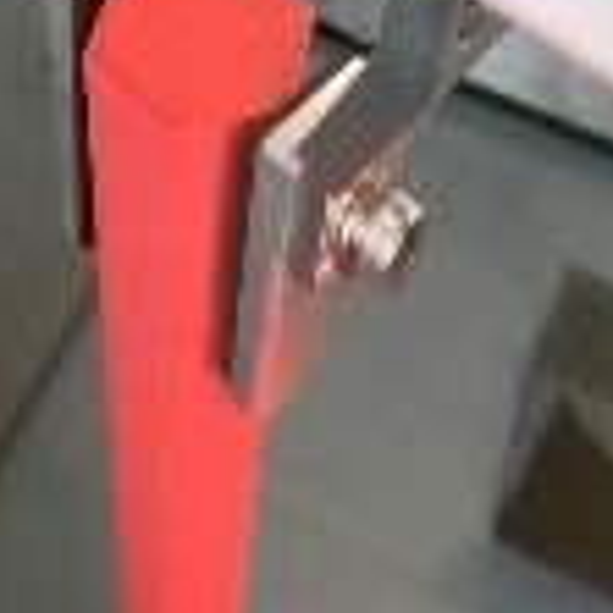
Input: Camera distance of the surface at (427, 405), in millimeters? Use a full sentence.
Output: Relative to the camera, the surface at (427, 405) sits at a depth of 433mm.
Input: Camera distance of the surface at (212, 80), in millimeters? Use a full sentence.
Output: Relative to the camera, the surface at (212, 80) sits at a depth of 125mm.
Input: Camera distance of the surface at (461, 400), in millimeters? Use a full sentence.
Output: Relative to the camera, the surface at (461, 400) sits at a depth of 439mm.
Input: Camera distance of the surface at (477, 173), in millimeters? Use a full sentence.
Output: Relative to the camera, the surface at (477, 173) sits at a depth of 530mm.
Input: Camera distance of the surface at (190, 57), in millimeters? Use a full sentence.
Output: Relative to the camera, the surface at (190, 57) sits at a depth of 127mm.
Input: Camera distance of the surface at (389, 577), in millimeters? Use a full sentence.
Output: Relative to the camera, the surface at (389, 577) sits at a depth of 380mm.
